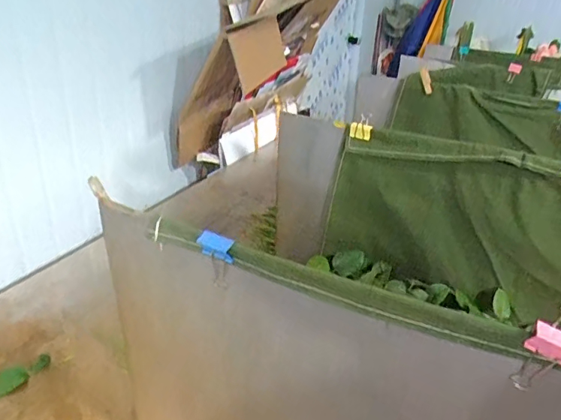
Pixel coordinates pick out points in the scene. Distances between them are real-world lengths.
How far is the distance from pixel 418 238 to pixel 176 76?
960mm

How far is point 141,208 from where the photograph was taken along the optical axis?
4.749ft

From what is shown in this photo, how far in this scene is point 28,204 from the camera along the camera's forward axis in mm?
1135

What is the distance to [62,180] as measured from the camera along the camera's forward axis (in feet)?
3.922

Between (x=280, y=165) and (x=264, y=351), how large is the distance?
1.436 ft

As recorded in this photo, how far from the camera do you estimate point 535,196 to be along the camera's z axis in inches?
26.28

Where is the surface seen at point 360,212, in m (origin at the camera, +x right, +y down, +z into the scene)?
(0.135, 0.004, 0.811)

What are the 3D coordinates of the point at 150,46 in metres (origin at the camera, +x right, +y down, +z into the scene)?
(-0.359, -0.454, 1.323)

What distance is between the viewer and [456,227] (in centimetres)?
74.6

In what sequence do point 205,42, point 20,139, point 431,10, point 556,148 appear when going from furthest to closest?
point 431,10 → point 205,42 → point 20,139 → point 556,148

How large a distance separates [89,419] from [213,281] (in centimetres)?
42.1

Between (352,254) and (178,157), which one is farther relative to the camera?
(178,157)

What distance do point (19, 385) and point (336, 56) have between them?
2156 mm

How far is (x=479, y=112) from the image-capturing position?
1.023 meters

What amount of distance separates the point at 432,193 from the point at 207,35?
997mm

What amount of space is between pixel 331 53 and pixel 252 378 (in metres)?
2.159

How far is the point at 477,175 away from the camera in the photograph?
0.688m

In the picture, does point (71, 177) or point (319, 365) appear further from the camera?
point (71, 177)

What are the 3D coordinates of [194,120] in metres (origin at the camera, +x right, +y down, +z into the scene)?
(-0.270, -0.281, 1.496)

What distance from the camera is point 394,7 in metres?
2.671

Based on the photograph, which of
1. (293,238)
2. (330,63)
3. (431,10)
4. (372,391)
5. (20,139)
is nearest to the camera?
(372,391)

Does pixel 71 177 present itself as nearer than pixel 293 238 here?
No

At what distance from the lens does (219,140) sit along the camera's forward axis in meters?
1.592
